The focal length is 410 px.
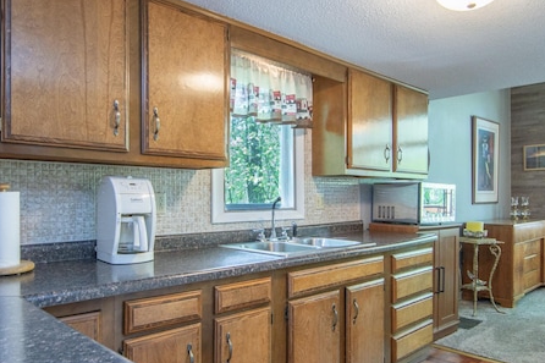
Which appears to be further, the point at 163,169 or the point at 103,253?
the point at 163,169

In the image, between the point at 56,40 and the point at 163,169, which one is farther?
the point at 163,169

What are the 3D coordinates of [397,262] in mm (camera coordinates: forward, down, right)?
(2763, 543, 834)

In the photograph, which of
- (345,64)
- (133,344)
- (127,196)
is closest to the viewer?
(133,344)

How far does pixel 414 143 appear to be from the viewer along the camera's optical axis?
3540 mm

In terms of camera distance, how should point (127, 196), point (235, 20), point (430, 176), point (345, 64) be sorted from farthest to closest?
point (430, 176), point (345, 64), point (235, 20), point (127, 196)

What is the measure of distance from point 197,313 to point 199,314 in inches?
0.6

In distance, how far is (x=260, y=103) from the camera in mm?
2621

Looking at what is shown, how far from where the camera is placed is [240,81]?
249 cm

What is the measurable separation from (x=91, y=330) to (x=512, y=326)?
3.94 metres

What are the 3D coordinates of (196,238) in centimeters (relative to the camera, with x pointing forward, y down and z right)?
(232, 33, -44)

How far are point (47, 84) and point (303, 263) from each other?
139cm

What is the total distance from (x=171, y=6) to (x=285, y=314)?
5.17 feet

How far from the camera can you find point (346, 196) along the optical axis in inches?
135

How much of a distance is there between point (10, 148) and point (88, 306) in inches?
25.7

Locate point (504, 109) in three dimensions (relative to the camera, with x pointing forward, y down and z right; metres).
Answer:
(6.34, -1.06, 3.43)

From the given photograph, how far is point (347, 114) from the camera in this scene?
2919mm

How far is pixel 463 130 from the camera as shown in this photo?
5359mm

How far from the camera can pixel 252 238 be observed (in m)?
2.64

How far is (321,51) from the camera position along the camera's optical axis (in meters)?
2.69

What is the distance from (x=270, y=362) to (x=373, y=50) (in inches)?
77.7

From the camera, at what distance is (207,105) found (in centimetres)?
206

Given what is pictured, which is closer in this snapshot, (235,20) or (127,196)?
(127,196)
